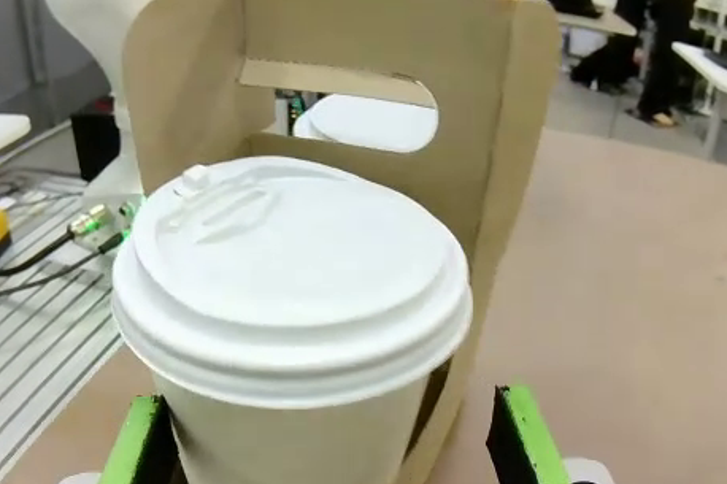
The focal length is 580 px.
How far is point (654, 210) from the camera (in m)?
0.521
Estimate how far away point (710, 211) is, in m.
0.517
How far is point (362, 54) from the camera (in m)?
0.178
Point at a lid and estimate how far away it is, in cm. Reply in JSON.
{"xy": [281, 283], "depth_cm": 10.9}
